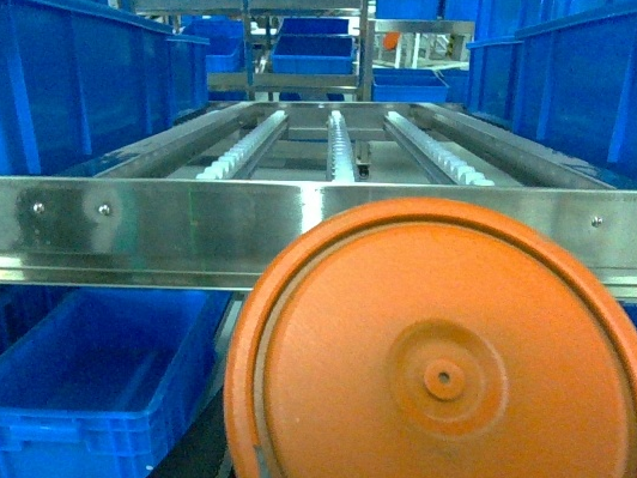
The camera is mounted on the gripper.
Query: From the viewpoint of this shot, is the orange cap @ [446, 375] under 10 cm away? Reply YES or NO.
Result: YES.
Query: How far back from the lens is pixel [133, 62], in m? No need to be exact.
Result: 0.66 m.
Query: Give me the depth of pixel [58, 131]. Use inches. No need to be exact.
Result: 18 in.
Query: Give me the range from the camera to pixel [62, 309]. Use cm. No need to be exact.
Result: 98 cm.
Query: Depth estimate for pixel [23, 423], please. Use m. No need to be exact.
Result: 0.67 m.
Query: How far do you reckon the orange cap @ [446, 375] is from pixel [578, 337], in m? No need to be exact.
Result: 0.02 m.
